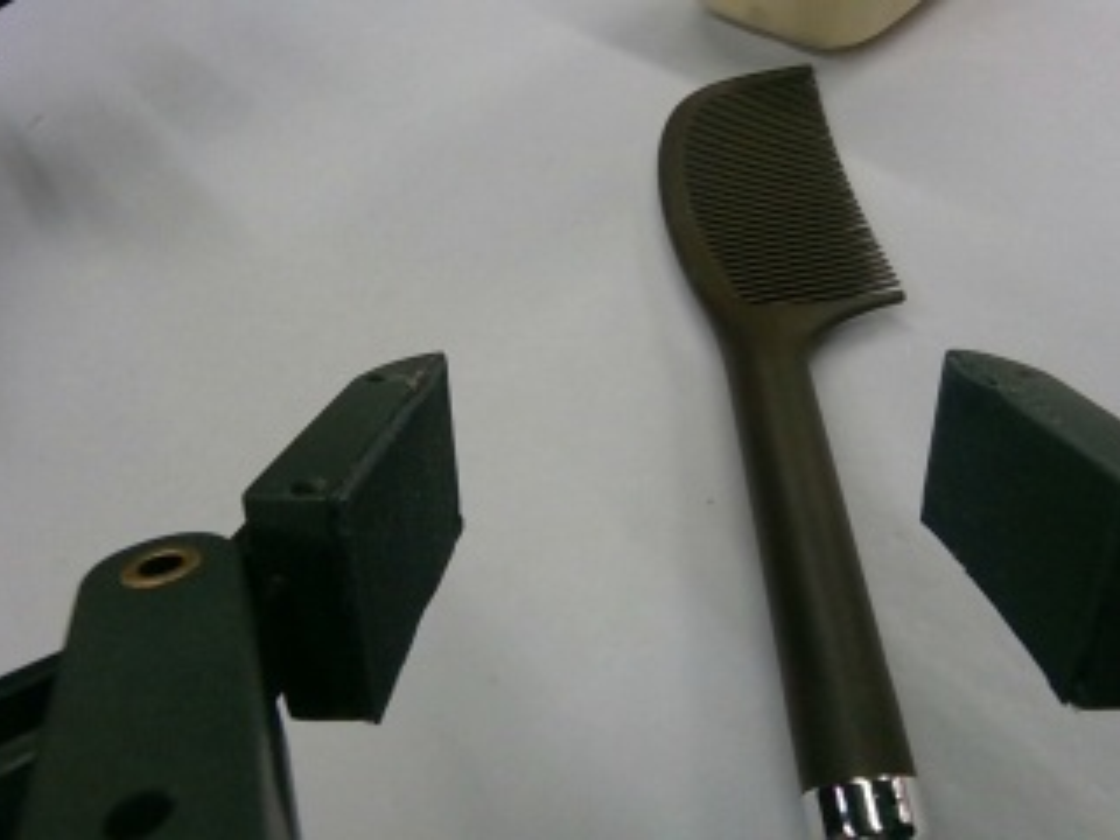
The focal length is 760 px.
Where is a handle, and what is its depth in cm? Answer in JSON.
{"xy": [848, 736], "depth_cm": 12.2}
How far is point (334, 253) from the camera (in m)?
0.249
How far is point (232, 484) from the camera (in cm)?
20.7
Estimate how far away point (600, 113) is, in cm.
25.4
